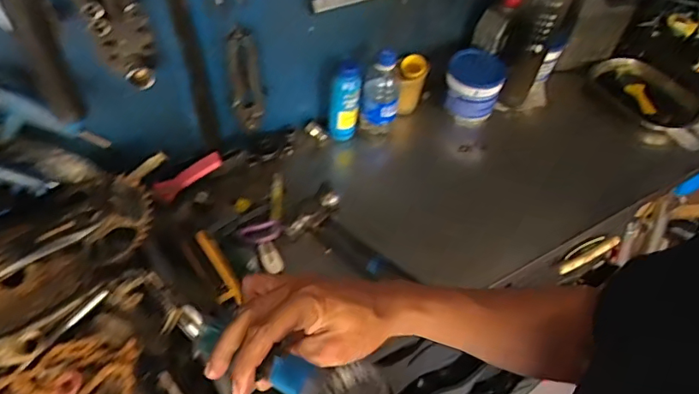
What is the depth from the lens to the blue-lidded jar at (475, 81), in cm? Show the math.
Opposite edges: (474, 48), (474, 124)
True size parallel to the image plane ≈ 14.3 cm
Size in the image = 124 - 48 = 76 px
Focal length ≈ 520 px
Distance = focal length × true size / size in the image = 520 × 14.3 / 76 = 97.8 cm
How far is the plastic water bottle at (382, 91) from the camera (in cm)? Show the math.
Opposite edges: (386, 48), (375, 134)
True size parallel to the image plane ≈ 15.2 cm
Size in the image = √((386 - 375)² + (134 - 48)²) = 87 px
Distance = focal length × true size / size in the image = 520 × 15.2 / 87 = 90.9 cm
